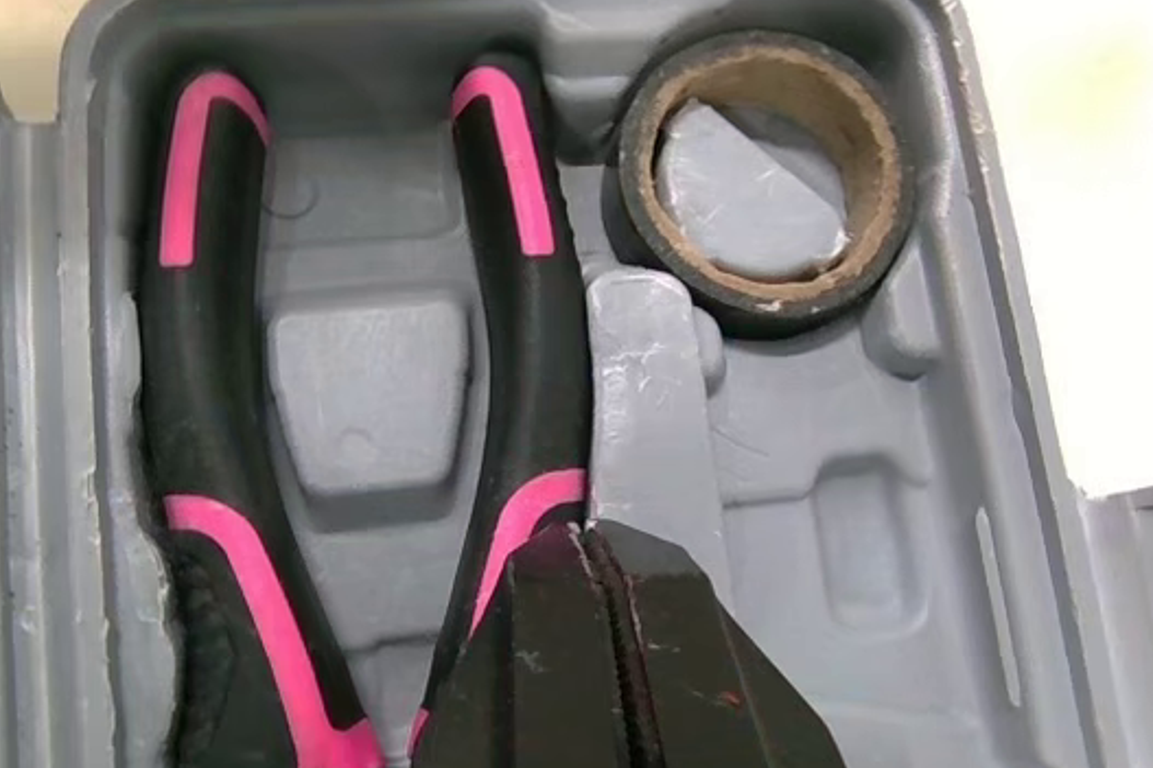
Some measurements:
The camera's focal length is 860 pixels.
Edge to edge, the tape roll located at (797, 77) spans 1.5 in.
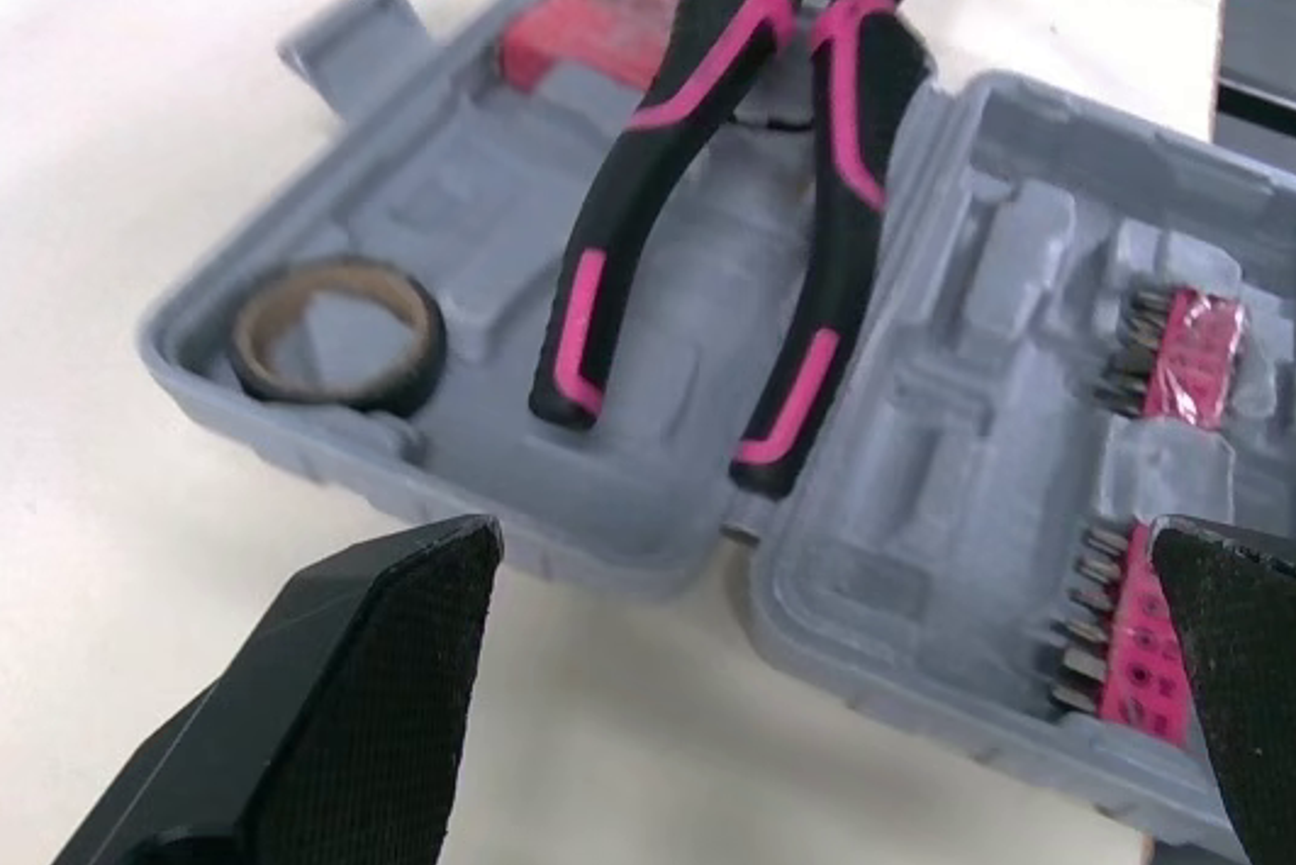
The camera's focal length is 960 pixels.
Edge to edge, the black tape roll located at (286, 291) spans 1.7 in.
